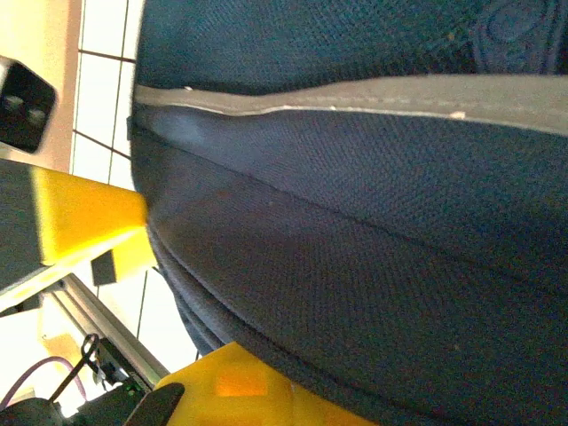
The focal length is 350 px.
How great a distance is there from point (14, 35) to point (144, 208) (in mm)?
464

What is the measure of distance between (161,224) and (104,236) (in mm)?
23

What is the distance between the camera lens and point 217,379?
6.7cm

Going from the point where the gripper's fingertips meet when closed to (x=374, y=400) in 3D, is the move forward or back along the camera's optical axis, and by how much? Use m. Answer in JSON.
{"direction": "back", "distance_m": 0.035}

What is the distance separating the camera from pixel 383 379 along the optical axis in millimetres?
62

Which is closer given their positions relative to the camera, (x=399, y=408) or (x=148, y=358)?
(x=399, y=408)

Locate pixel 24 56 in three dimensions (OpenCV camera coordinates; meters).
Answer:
(-0.335, -0.207, 0.448)

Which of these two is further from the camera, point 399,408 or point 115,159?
point 115,159

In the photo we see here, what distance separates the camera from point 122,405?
377mm

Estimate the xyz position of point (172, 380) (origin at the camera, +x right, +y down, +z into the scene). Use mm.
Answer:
(-21, 31, 65)

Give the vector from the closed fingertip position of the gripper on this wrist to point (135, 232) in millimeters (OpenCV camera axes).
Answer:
(-63, -28, 50)

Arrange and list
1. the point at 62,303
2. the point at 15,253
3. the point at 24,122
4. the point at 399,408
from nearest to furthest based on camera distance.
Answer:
the point at 399,408 < the point at 15,253 < the point at 24,122 < the point at 62,303

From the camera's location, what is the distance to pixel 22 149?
198 mm

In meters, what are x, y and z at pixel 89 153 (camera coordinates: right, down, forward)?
(-0.247, -0.081, 0.442)

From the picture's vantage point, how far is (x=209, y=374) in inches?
2.64

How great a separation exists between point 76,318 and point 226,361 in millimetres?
517

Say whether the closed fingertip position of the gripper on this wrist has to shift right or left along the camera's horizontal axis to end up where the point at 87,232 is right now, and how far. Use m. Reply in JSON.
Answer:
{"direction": "left", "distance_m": 0.073}

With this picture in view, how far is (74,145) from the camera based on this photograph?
1.529 ft

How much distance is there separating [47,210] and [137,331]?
1.077 feet

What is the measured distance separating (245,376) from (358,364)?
0.88 inches

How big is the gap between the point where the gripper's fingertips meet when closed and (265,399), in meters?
0.035

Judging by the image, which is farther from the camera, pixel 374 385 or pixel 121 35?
pixel 121 35

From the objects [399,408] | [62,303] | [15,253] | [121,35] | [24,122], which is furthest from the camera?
[62,303]

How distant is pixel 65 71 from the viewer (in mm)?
470

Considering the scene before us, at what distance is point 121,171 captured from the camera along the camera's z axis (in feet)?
1.304

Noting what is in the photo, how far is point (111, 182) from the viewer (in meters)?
0.414
